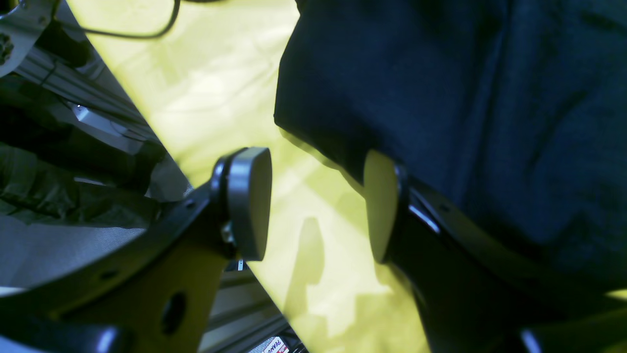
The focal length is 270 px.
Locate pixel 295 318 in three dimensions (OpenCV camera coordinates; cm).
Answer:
(-1.4, 10.4, 19.7)

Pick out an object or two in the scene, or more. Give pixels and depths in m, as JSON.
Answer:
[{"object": "T-shirt", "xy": [466, 108], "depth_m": 0.186}]

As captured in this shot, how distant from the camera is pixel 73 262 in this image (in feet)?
4.043

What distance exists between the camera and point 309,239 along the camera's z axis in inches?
8.03

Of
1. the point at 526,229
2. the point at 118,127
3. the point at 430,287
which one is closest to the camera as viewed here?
the point at 430,287

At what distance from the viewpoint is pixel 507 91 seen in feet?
0.591

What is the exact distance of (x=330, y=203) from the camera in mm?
206

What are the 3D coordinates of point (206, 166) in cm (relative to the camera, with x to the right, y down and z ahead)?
(-9.7, -0.9, 24.2)

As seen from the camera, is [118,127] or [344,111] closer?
[344,111]

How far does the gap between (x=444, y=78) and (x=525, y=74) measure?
0.052 m

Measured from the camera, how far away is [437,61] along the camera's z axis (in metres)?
0.185

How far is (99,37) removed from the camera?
0.307 m

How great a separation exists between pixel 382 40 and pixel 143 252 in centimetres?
18.5

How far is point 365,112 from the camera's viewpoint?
178 millimetres

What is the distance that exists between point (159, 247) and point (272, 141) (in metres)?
0.172

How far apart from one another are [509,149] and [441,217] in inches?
5.72

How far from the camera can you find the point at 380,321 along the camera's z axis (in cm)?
18.4

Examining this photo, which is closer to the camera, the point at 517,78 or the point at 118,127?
the point at 517,78
